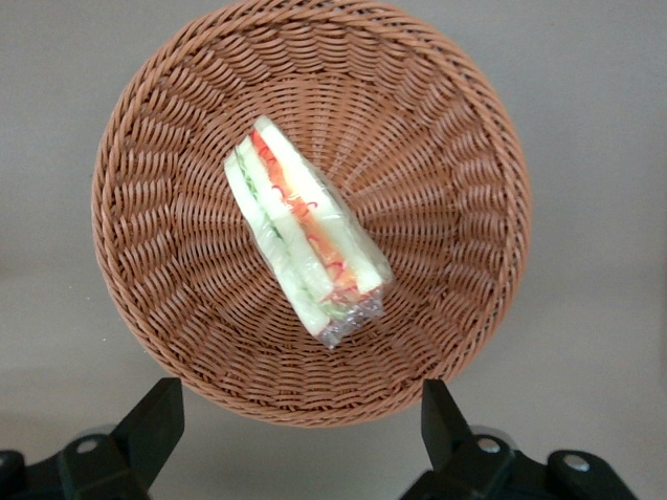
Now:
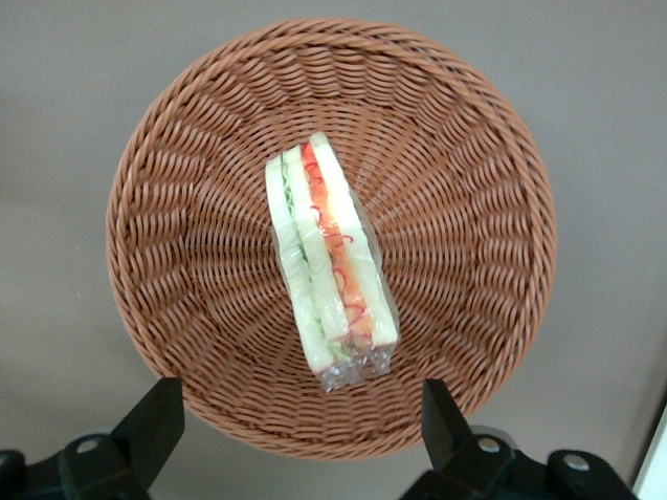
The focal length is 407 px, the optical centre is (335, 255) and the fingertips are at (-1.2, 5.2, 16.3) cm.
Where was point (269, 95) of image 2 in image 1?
[227, 86]
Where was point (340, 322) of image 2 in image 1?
[322, 281]
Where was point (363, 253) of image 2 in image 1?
[328, 212]
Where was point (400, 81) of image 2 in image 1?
[354, 46]
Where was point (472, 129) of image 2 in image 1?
[429, 83]
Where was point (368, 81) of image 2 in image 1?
[323, 52]
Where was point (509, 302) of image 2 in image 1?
[491, 247]
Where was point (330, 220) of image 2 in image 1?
[291, 193]
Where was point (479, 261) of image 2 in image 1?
[459, 212]
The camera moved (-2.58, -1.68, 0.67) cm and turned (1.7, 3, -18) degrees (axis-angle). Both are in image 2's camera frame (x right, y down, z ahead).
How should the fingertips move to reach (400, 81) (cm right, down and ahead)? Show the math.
Match in image 1: (354, 46)
Lens distortion: small
With the camera's turn undone = (354, 46) rotated by (-1.7, -3, 18) degrees = (393, 74)
Shift in x = 393 - 400 = -7 px, too small to triangulate
Depth by eye ≈ 25.7 cm
Right of the camera = (x - centre x) * depth / focal length = (400 - 335) * 25.7 / 407 = 4.1 cm
Down from the camera = (y - centre y) * depth / focal length = (81 - 255) * 25.7 / 407 = -11.0 cm
Offset = (right, down, depth) - fingertips = (4.1, -11.0, 25.7) - (-1.2, 5.2, 16.3) = (5.3, -16.2, 9.4) cm
Between the fingers? no
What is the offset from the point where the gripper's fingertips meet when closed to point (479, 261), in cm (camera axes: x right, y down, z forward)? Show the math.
Match in image 1: (459, 212)
Lens distortion: small
With the camera's turn undone = (459, 212) rotated by (-1.7, -3, 18) degrees = (441, 261)
Shift in x = 441 - 479 = -38 px
Pixels from centre = 441 - 335 = 106 px
Depth = (focal length * move right - pixels from centre * move ahead) / shift = (407 * (-2.58) - 106 * 0.67) / (-38) = (-1050.06 - 71.02) / (-38) = -1121.08 / (-38) = 29.5 cm
Right of the camera = (x - centre x) * depth / focal length = (479 - 335) * 29.5 / 407 = 10.4 cm
Down from the camera = (y - centre y) * depth / focal length = (261 - 255) * 29.5 / 407 = 0.4 cm
Offset = (right, down, depth) - fingertips = (10.4, 0.4, 29.5) - (-1.2, 5.2, 16.3) = (11.6, -4.8, 13.2) cm
Between the fingers? no
